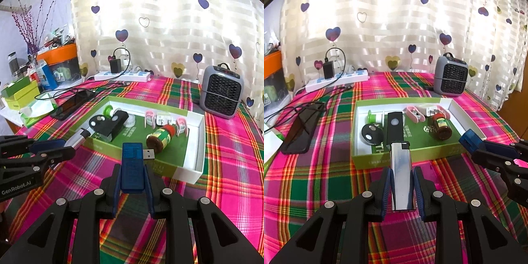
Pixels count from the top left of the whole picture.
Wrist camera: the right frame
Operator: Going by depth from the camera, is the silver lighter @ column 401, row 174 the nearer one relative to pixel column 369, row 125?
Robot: Yes
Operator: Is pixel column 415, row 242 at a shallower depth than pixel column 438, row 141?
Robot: Yes
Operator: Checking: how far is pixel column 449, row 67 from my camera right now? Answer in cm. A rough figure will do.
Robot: Depth: 31cm.
